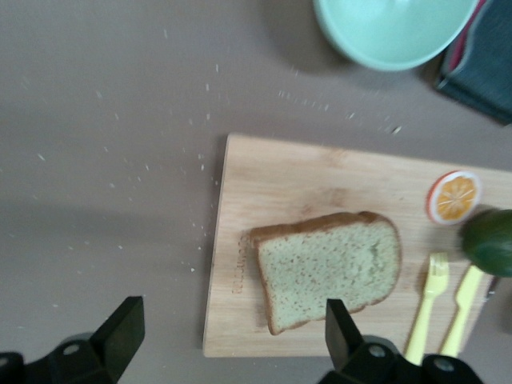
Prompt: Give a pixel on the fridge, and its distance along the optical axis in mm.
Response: I can't see the fridge here.

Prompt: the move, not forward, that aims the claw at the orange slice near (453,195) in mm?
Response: 206 mm right, 41 mm up.

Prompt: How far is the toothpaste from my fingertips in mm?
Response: I'd need a view that shows the toothpaste, and this one doesn't.

